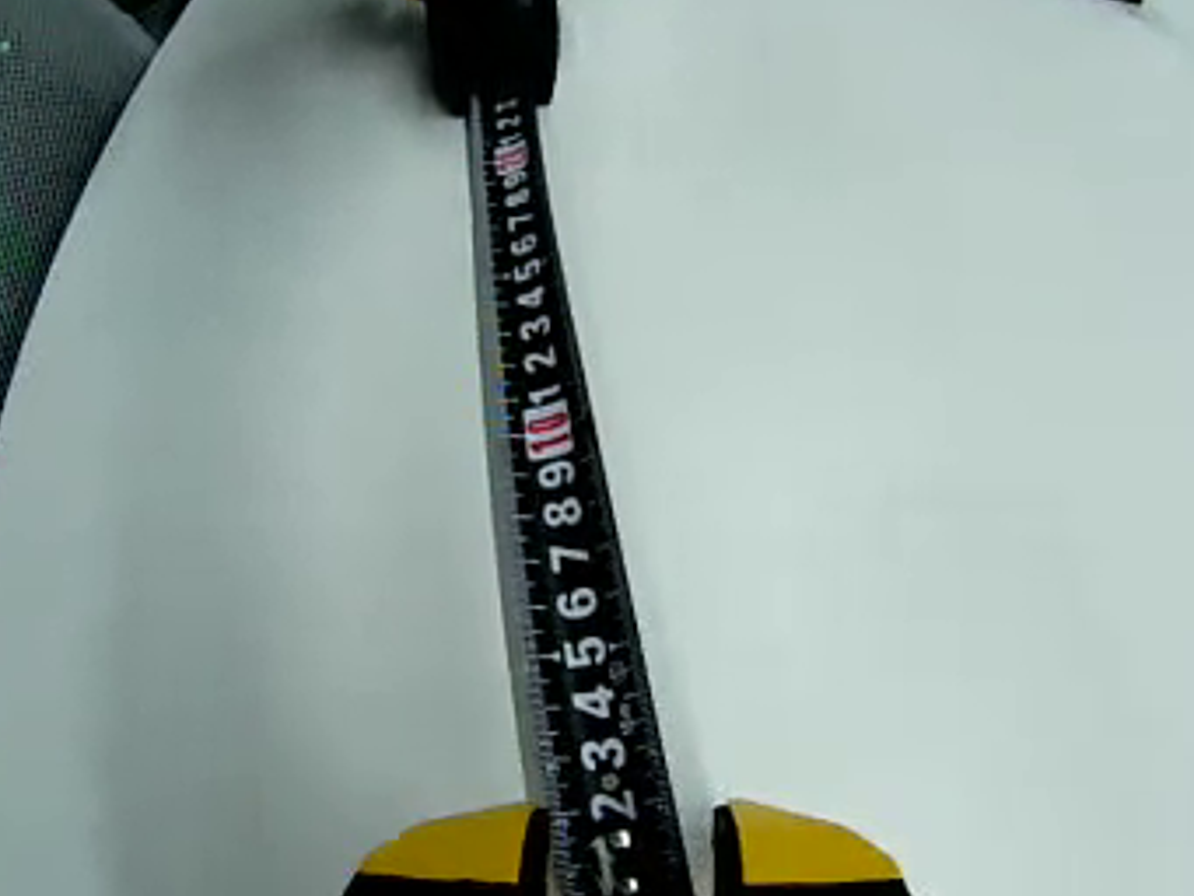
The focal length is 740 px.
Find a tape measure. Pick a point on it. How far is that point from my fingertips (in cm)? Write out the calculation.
Where the fingertips would meet: pixel (655, 778), depth ≈ 12.5 cm
Tape measure: pixel (572, 635), depth ≈ 14.3 cm
Forward = object depth − fingertip depth = 14.3 − 12.5 = 1.8 cm
Right of the fingertips ≈ -1.6 cm
Down from the fingertips ≈ -2.3 cm
Total distance = √(forward² + right² + down²) = √(1.8² + (-1.6)² + (-2.3)²) = 3.3 cm
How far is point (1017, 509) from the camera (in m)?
0.17
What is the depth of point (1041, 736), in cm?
13.8
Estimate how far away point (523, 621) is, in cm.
14.8
